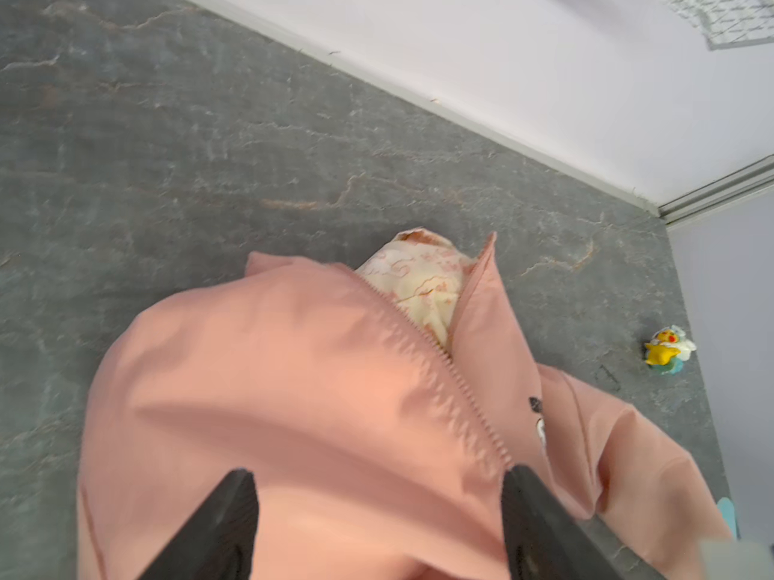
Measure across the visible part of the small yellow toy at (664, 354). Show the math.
Real span ≈ 6.1 cm
Opposite edges: (652, 367), (685, 336)
Span in pixels = sqrt((685 - 652)^2 + (367 - 336)^2) = 45 px
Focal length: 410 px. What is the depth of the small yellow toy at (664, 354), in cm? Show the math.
Distance = focal length * real span / span in pixels = 410 * 6.1 / 45 = 55.6 cm
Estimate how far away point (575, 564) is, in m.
0.06
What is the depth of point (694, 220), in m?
0.73
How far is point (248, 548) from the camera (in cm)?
8.4
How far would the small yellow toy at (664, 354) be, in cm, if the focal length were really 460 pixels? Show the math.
Distance = focal length * real span / span in pixels = 460 * 6.1 / 45 = 62.4 cm
